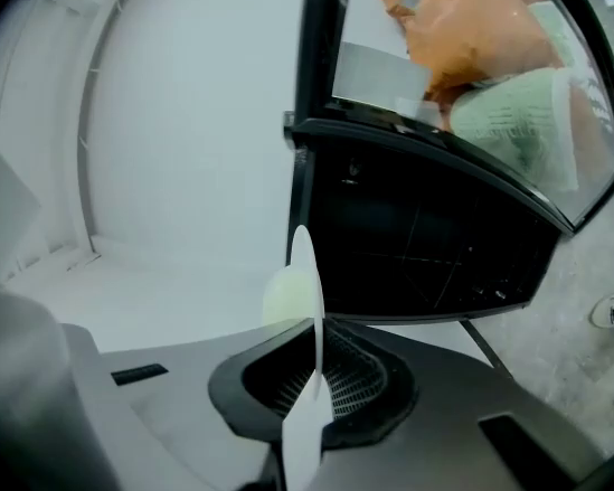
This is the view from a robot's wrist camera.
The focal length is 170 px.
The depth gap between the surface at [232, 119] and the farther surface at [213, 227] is 20.9 cm.
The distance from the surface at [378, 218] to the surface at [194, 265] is 103.4 cm.
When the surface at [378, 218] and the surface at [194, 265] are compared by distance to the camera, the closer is the surface at [378, 218].
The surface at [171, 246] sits 89.2 cm from the camera.
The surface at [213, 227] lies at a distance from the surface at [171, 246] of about 35.6 cm.
